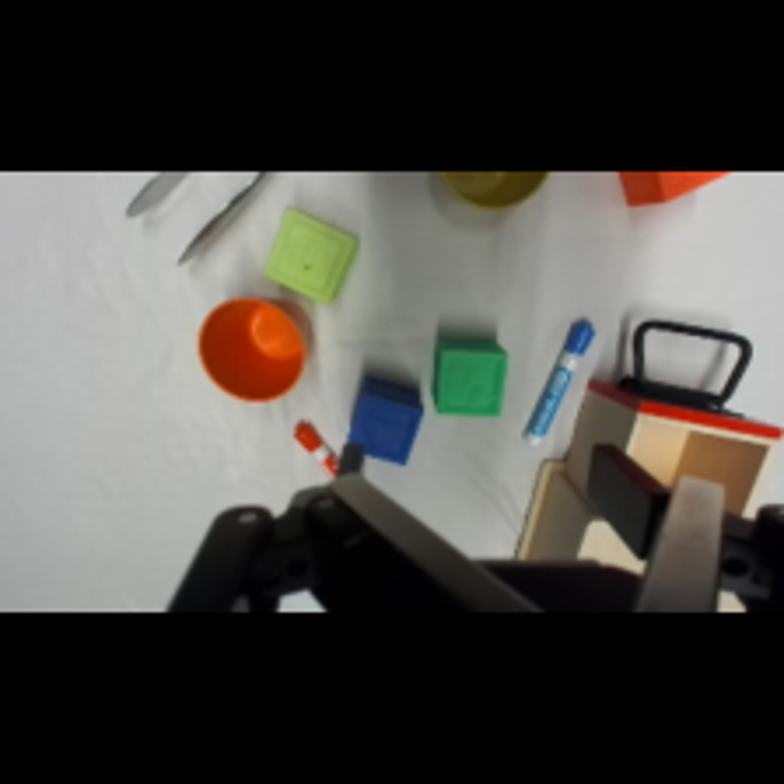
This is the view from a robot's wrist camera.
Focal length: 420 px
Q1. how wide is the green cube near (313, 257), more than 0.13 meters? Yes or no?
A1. no

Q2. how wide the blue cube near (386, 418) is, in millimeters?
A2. 58 millimeters

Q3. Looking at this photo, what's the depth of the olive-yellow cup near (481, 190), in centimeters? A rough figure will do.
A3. 35 centimeters

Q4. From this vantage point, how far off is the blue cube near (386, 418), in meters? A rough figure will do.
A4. 0.37 meters

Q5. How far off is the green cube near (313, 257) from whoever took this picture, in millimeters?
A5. 325 millimeters

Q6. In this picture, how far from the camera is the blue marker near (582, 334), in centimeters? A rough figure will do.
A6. 38 centimeters

